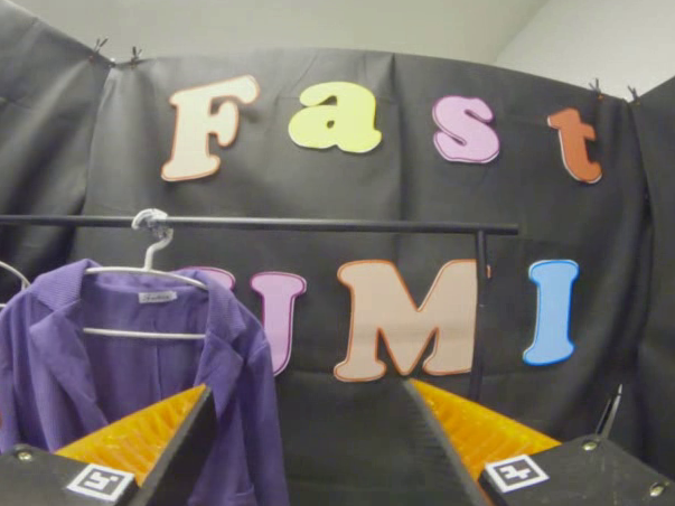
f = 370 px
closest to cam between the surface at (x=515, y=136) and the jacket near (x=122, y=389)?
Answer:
jacket near (x=122, y=389)
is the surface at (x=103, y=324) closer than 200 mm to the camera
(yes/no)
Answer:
no
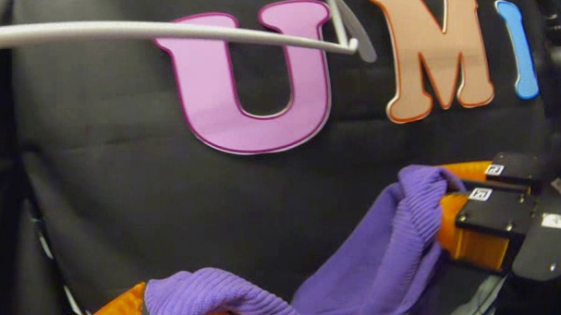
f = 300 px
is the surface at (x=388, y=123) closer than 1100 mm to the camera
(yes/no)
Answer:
yes
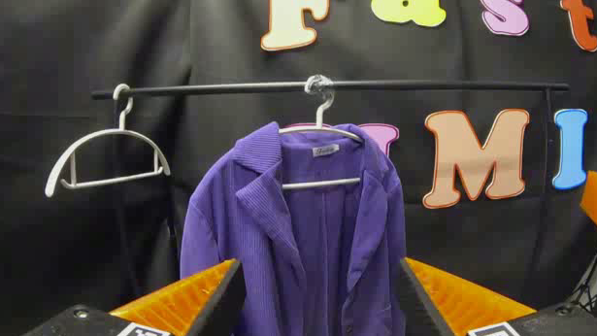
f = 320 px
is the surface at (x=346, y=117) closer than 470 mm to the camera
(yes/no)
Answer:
no
